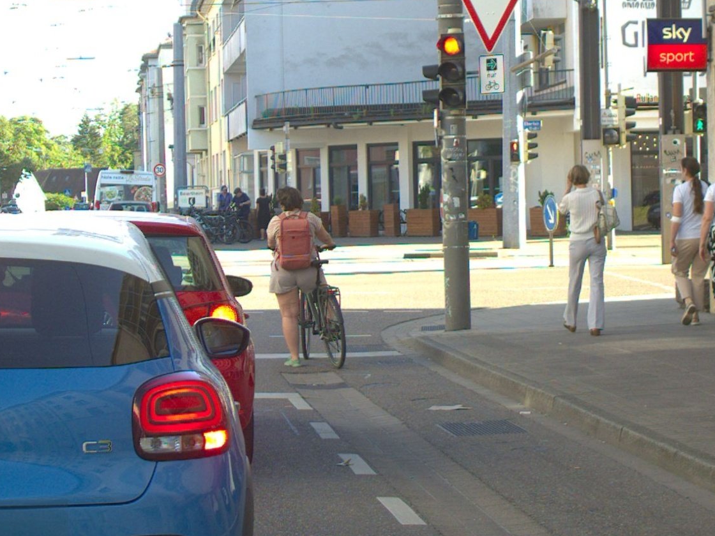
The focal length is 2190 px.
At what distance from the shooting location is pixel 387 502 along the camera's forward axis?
1118cm

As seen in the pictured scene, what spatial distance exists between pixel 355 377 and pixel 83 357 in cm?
1376

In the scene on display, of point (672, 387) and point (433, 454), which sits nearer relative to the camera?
point (433, 454)

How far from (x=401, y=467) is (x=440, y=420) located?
2.72 meters

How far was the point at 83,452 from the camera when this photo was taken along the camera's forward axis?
562 centimetres

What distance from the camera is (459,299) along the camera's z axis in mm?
30103

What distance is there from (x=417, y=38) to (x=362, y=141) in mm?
4028

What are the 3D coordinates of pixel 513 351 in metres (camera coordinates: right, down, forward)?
(1.37, 0.73, 19.40)

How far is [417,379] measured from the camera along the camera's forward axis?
1873 cm

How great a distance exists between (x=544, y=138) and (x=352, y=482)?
1850 inches

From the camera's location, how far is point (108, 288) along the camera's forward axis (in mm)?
5894

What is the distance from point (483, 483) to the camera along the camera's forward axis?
475 inches

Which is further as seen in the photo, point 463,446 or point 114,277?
point 463,446

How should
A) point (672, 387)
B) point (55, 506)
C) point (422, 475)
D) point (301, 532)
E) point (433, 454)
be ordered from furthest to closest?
point (672, 387)
point (433, 454)
point (422, 475)
point (301, 532)
point (55, 506)

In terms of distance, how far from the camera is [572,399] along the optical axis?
15.1 meters

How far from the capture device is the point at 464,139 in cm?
6996

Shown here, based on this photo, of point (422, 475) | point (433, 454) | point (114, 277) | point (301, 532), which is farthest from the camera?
point (433, 454)

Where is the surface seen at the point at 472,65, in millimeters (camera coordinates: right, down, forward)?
(3918, -6843, 74473)

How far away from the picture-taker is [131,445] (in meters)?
5.69

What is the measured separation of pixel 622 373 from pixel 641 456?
4070 mm

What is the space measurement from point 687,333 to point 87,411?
15302 millimetres

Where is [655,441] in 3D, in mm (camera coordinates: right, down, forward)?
(1730, 1003, 12814)

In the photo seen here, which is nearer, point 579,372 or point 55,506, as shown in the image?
point 55,506
